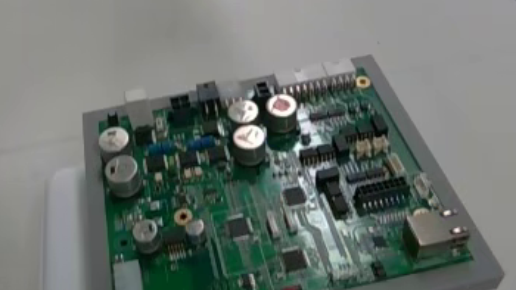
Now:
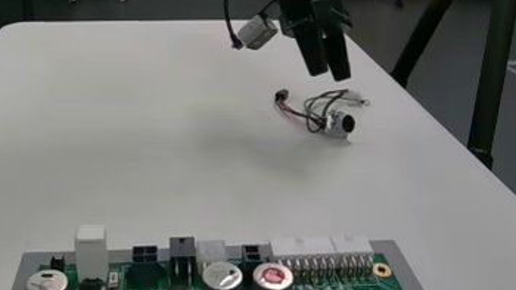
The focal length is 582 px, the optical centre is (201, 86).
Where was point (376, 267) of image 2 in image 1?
[358, 80]
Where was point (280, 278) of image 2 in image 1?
[287, 106]
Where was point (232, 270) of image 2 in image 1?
[250, 106]
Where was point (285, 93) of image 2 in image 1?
out of view
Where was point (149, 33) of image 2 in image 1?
out of view
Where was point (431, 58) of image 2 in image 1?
out of view
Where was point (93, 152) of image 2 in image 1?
out of view
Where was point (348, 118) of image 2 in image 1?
out of view
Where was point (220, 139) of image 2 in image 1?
out of view
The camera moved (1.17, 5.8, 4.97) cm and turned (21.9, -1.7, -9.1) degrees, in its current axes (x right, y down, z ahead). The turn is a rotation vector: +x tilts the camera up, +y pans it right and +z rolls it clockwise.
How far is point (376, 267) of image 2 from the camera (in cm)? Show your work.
Same point in image 1: (358, 80)
Lens distortion: small
With the camera's turn undone = (358, 80) rotated by (-21.9, 1.7, 9.1) degrees = (371, 343)
Disparity in y = 343 - 267 = 76 px
Pixels from centre = 343 - 86 = 257 px
Depth = (focal length * move down - pixels from centre * move ahead) / disparity = (582 * 5.8 - 257 * 4.97) / 76 = (3375.6 - 1277.29) / 76 = 2098.31 / 76 = 27.6 cm
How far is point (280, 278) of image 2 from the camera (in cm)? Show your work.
Same point in image 1: (287, 106)
Lens distortion: small
With the camera's turn undone = (287, 106) rotated by (-21.9, 1.7, 9.1) degrees = (290, 360)
Disparity in y = 360 - 278 = 82 px
Pixels from centre = 360 - 86 = 274 px
Depth = (focal length * move down - pixels from centre * move ahead) / disparity = (582 * 5.8 - 274 * 4.97) / 82 = (3375.6 - 1361.78) / 82 = 2013.82 / 82 = 24.6 cm
